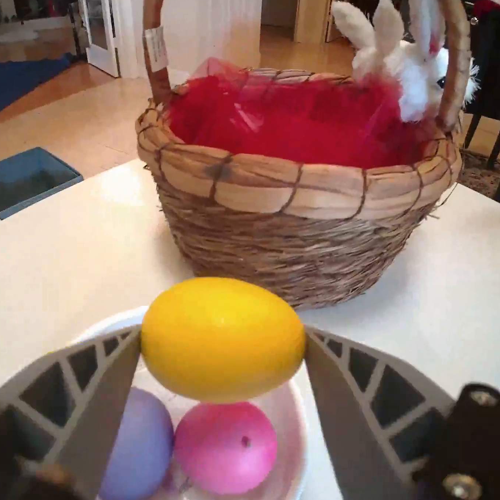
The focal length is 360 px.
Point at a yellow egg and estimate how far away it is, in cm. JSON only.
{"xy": [222, 340], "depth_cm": 10.2}
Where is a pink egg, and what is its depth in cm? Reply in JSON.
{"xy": [225, 444], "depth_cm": 14.0}
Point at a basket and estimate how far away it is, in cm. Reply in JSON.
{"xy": [313, 234], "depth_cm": 20.6}
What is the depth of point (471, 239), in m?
0.341
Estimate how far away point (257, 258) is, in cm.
23.0
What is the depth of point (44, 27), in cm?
435.3
